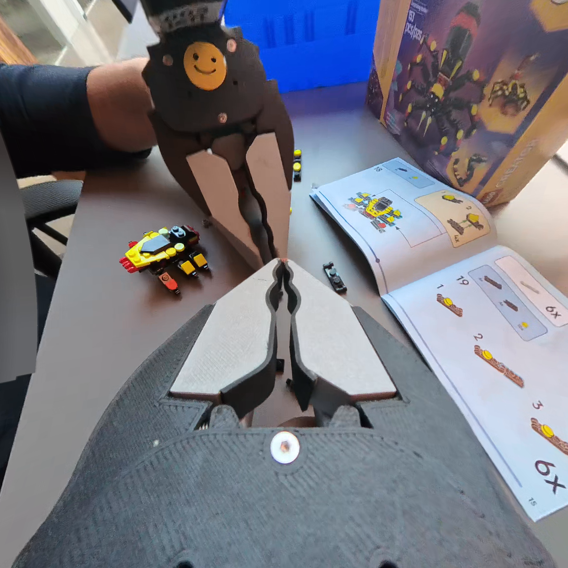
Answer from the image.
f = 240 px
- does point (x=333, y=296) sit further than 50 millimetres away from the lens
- yes
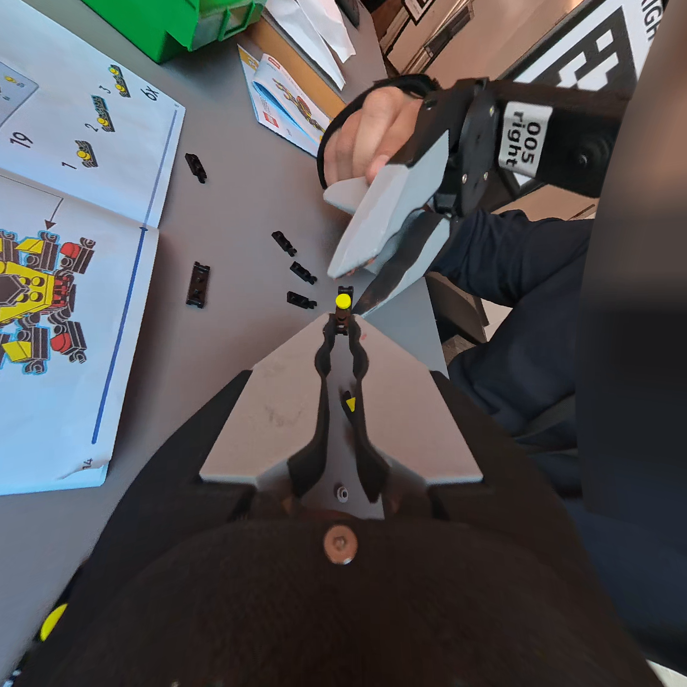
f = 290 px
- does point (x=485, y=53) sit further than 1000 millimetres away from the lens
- yes
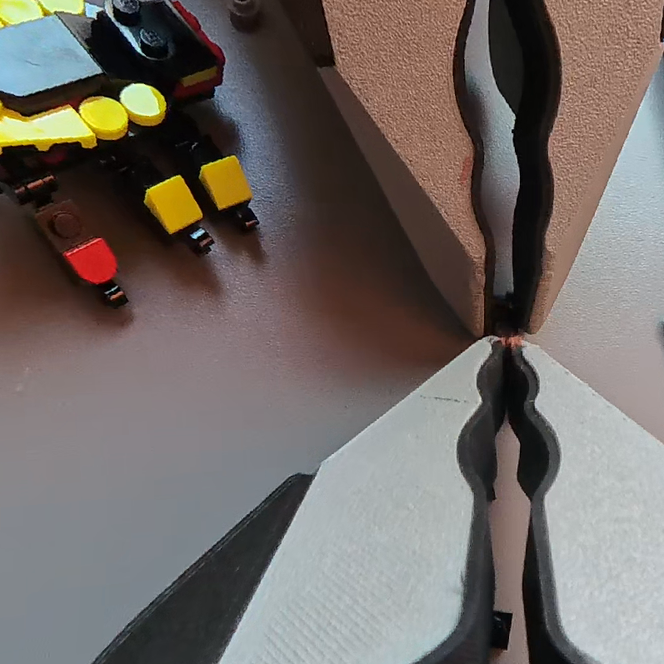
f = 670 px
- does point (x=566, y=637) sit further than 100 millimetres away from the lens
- no
